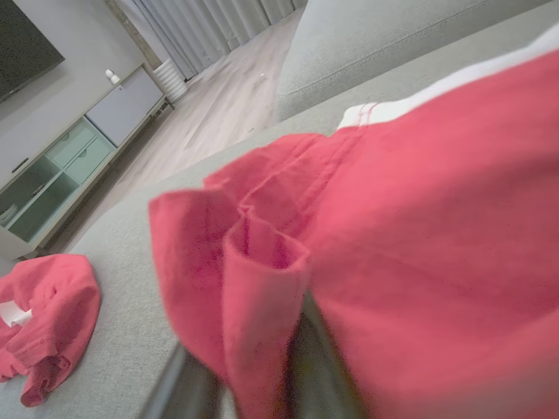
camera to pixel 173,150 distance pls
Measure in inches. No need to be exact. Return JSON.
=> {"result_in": 76}
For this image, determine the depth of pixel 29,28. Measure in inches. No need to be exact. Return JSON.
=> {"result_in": 82}
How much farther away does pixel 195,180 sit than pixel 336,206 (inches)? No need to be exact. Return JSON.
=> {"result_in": 10}
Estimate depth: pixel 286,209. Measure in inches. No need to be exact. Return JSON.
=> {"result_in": 5}
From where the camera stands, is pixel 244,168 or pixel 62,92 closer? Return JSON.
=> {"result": "pixel 244,168"}
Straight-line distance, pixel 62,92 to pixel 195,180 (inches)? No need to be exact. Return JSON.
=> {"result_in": 109}
